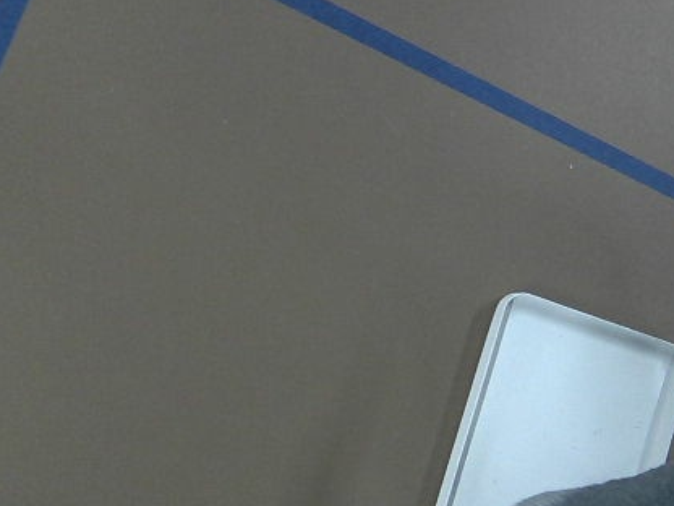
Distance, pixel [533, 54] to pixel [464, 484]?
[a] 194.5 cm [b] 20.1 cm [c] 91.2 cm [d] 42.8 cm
[b] 20.1 cm
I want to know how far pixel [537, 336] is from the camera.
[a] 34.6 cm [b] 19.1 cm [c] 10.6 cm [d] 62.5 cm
[a] 34.6 cm
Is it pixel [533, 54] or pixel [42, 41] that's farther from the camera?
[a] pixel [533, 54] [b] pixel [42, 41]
[a] pixel [533, 54]
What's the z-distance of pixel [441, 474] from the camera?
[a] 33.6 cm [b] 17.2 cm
[a] 33.6 cm
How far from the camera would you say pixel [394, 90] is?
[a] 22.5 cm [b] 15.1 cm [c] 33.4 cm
[c] 33.4 cm
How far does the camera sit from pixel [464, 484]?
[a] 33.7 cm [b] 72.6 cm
[a] 33.7 cm
